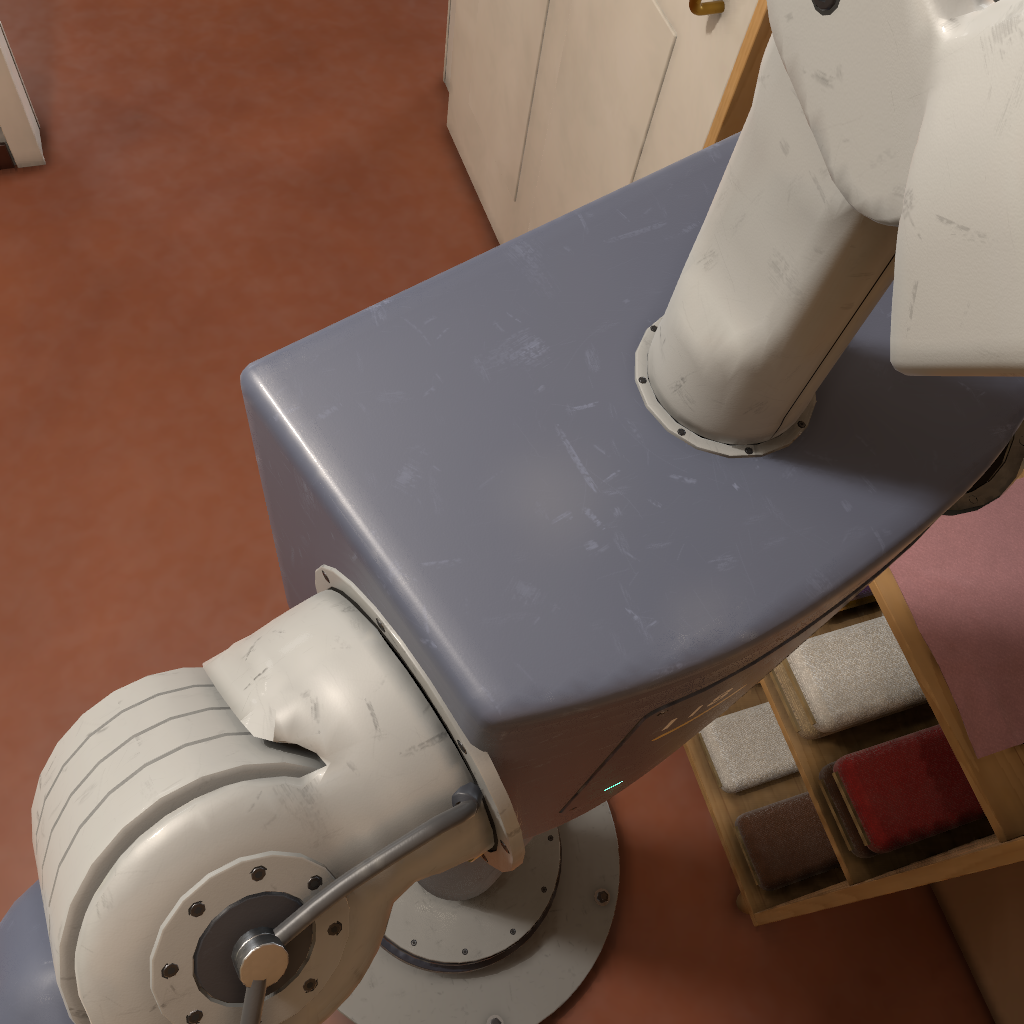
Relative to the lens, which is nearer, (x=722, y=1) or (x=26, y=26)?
(x=722, y=1)

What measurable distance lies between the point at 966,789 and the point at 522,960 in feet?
2.301

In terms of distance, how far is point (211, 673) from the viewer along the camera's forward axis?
361 millimetres

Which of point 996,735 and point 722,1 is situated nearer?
point 996,735

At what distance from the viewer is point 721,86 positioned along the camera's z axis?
1.211 meters

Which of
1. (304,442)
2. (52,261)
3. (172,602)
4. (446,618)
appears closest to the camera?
(446,618)

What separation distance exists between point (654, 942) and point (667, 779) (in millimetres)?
262

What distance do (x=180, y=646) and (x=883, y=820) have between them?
1152 millimetres

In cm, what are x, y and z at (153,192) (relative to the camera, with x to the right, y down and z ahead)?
(-79.1, -70.5, 214.3)

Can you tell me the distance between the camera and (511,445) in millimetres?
337

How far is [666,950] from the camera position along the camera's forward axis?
5.094 ft

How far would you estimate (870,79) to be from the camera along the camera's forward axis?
20.7cm

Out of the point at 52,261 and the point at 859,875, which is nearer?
the point at 859,875

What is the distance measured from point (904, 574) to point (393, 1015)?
97.5 cm

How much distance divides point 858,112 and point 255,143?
2274mm

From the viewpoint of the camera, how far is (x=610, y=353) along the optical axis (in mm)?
361

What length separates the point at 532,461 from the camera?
1.101ft

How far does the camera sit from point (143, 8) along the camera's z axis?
94.88 inches

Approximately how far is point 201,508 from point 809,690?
1139 mm

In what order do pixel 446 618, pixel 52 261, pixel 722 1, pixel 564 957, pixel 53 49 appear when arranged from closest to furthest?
1. pixel 446 618
2. pixel 722 1
3. pixel 564 957
4. pixel 52 261
5. pixel 53 49

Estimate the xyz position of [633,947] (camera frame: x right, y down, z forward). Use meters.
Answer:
(0.194, 0.694, 1.549)

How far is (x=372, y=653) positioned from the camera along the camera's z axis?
33.7cm

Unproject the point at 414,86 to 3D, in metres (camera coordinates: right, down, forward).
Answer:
(-0.241, -1.051, 2.400)
